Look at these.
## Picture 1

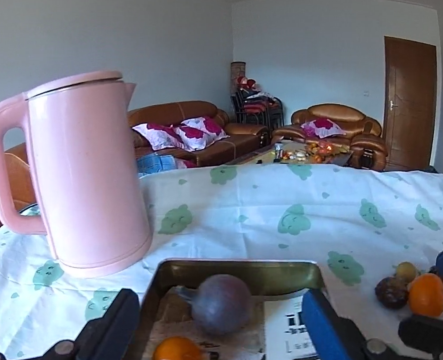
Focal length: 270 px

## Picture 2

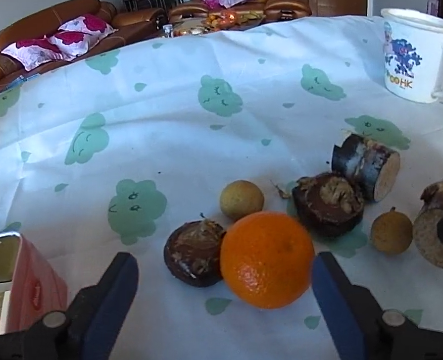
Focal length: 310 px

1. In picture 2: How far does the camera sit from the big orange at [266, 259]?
13.0 cm
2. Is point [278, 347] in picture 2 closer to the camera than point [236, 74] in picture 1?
yes
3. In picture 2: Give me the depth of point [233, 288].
13.6 cm
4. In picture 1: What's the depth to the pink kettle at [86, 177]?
26.3 cm
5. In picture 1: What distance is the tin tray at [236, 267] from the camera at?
23.4 cm
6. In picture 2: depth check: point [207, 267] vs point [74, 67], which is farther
point [74, 67]
